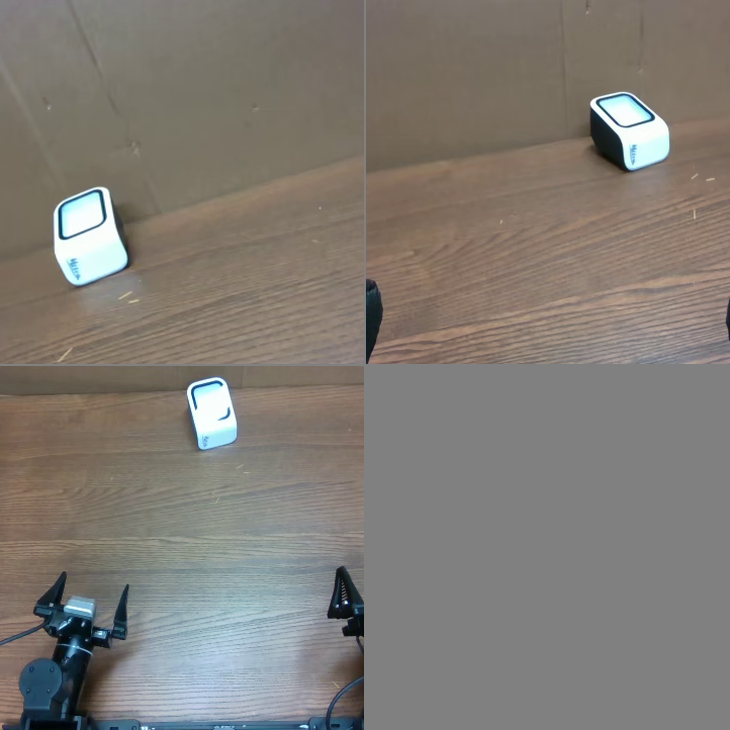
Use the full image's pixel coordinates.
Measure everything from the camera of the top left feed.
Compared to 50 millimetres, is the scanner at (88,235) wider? Yes
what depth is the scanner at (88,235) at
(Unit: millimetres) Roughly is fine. 532
